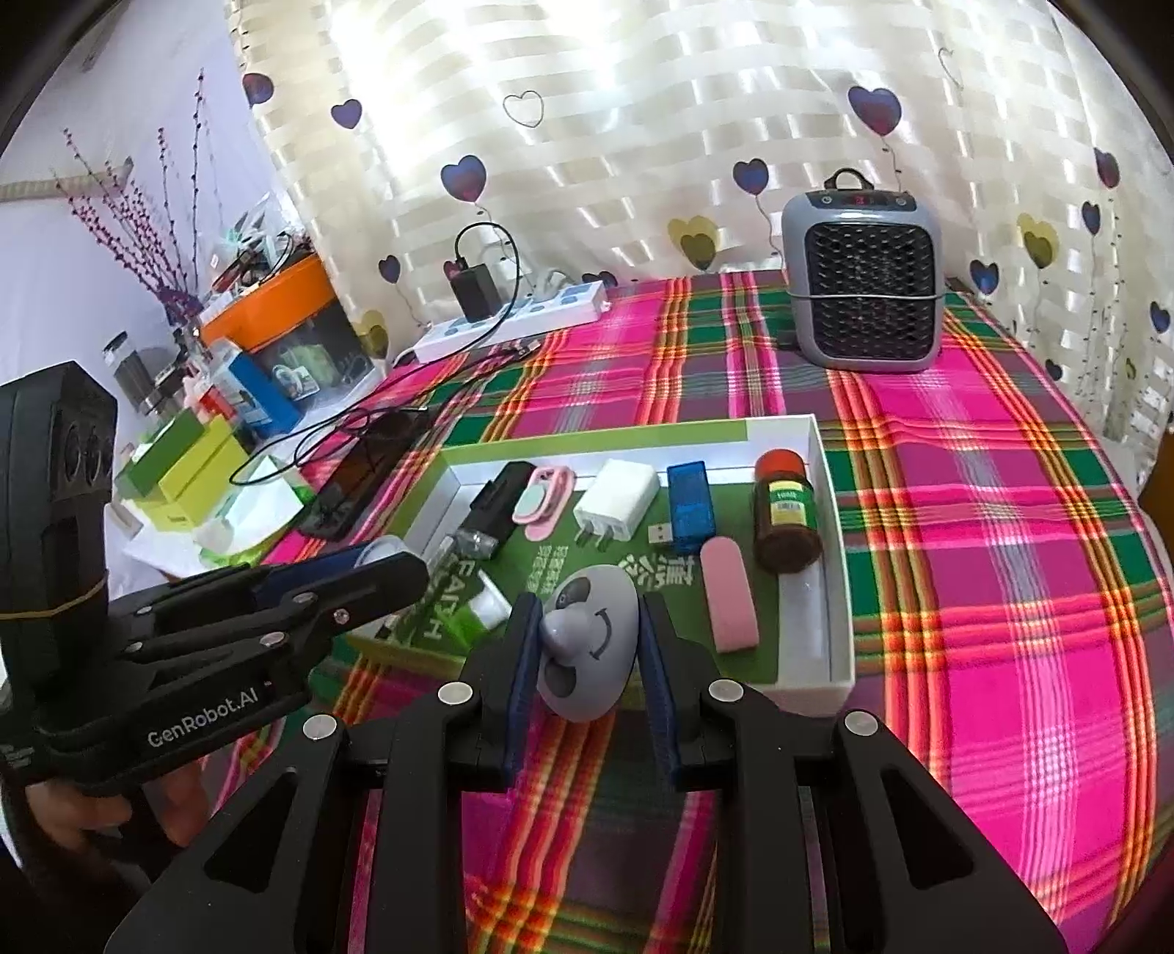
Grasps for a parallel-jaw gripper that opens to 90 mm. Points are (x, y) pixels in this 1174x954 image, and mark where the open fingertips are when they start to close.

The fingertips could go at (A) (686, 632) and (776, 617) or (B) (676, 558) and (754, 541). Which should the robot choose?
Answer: A

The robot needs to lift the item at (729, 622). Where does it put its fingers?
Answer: [[685, 617], [770, 599]]

